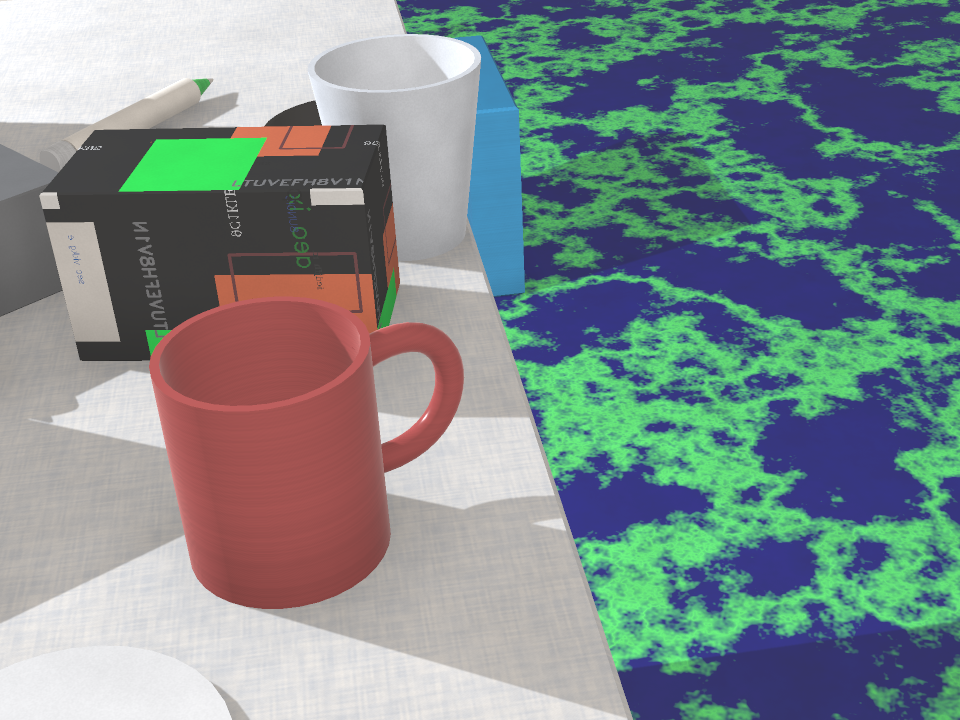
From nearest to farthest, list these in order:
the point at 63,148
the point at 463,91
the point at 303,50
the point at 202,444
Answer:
the point at 202,444 → the point at 463,91 → the point at 63,148 → the point at 303,50

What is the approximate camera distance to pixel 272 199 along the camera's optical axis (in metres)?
0.50

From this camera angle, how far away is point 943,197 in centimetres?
229.0

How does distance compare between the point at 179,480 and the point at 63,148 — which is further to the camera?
the point at 63,148

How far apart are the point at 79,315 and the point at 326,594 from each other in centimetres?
19.1

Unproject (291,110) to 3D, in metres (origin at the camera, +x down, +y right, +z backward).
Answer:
(-0.137, -0.103, -0.713)

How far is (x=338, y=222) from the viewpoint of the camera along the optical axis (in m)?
0.50

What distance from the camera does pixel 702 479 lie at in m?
1.64

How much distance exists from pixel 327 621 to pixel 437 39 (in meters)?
0.31

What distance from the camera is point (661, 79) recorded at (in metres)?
2.86

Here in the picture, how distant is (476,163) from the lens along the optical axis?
6.349 feet

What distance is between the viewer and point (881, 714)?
51.10 inches

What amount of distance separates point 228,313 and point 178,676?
0.12m

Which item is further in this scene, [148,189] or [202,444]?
[148,189]

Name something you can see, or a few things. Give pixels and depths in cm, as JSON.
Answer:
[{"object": "box", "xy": [219, 227], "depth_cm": 50.8}, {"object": "mug", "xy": [295, 460], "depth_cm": 38.3}]

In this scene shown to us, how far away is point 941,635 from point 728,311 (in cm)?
71.4

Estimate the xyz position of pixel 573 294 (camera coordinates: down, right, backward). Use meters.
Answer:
(-0.103, 0.148, -2.057)

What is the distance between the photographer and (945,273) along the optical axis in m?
2.06
